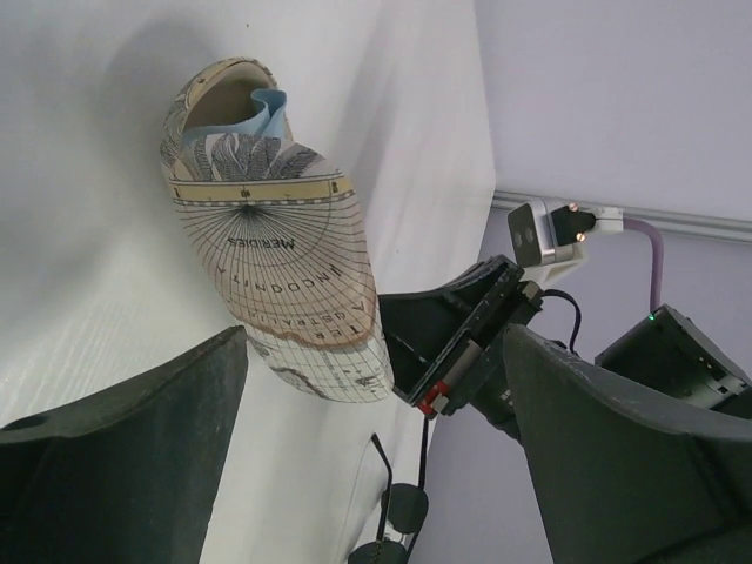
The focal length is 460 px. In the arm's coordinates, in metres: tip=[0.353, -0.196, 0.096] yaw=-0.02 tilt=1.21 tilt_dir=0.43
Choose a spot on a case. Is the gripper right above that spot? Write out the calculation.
Case: pixel (282, 272)
Where the gripper would land: (167, 293)
Offset right in the picture ≈ 0.003 m
Offset up in the picture ≈ 0.017 m
Picture right, in the arm's axes = (cos(yaw), sin(yaw)) = (cos(-0.02), sin(-0.02)) = (1.000, -0.020)
Picture up, in the arm's axes = (-sin(yaw), cos(yaw)) = (0.020, 1.000)
Move = offset right · picture right + offset up · picture up = 0.003 · (1.000, -0.020) + 0.017 · (0.020, 1.000) = (0.003, 0.017) m
Goal = tip + move = (0.353, -0.196) + (0.003, 0.017) = (0.356, -0.179) m
Distance to move = √(0.003² + 0.017²) = 0.017 m
Lined up (within 0.02 m)? 0.017 < 0.02, so yes
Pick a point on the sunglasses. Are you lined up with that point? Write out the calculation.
Sunglasses: pixel (405, 511)
Where the gripper would land: (167, 293)
Offset right in the picture ≈ 0.208 m
Offset up in the picture ≈ -0.364 m
Picture right, in the arm's axes = (cos(yaw), sin(yaw)) = (cos(-0.02), sin(-0.02)) = (1.000, -0.020)
Picture up, in the arm's axes = (-sin(yaw), cos(yaw)) = (0.020, 1.000)
Move = offset right · picture right + offset up · picture up = 0.208 · (1.000, -0.020) + (-0.364) · (0.020, 1.000) = (0.201, -0.368) m
Goal = tip + move = (0.353, -0.196) + (0.201, -0.368) = (0.554, -0.564) m
Distance to move = √(0.201² + (-0.368)²) = 0.419 m
Lined up (within 0.02 m)? 0.419 ≥ 0.02, so no
